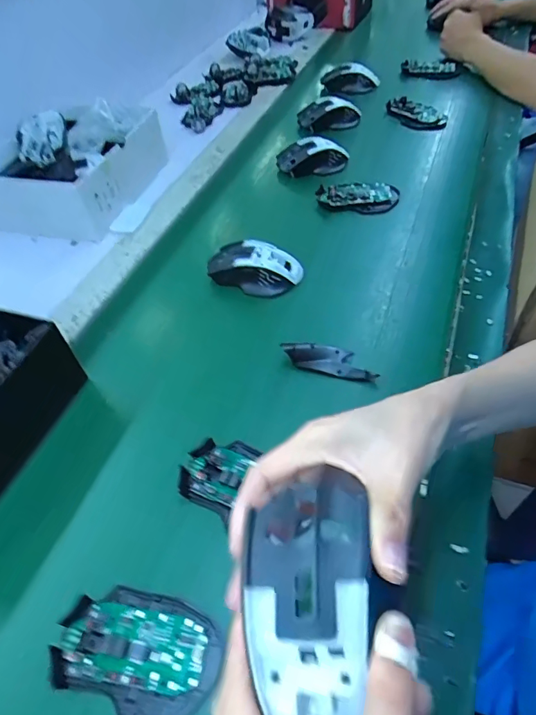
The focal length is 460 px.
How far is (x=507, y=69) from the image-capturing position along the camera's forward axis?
71.1 centimetres

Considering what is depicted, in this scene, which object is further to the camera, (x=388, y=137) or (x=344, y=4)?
(x=344, y=4)

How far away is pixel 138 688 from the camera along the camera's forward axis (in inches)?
12.07

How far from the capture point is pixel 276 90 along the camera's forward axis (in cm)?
97.1

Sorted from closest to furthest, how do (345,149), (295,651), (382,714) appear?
(382,714) → (295,651) → (345,149)

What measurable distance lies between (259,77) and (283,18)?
0.295 m

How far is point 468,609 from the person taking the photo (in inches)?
12.89

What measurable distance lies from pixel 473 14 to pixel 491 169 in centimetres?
48.9

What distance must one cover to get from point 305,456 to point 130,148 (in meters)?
0.632

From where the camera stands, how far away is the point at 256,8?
141.3 cm

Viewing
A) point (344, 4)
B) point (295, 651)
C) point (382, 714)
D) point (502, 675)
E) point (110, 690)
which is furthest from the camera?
point (344, 4)

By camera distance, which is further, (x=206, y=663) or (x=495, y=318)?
(x=495, y=318)

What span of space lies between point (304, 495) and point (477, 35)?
3.046 ft

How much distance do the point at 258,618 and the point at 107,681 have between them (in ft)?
0.607

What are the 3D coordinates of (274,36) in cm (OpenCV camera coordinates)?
(1.6, -83.2, 120.2)

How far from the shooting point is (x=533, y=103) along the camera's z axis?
2.447 ft

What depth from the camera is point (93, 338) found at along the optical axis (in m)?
0.980

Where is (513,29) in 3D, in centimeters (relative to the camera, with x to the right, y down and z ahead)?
(50.6, -67.4, 95.5)

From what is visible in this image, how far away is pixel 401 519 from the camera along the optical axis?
20.6cm

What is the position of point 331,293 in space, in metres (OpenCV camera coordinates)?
(0.093, -0.093, 0.675)

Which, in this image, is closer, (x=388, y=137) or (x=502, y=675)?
(x=502, y=675)

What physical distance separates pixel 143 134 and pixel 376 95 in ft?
1.367

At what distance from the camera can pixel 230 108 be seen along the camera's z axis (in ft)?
3.044
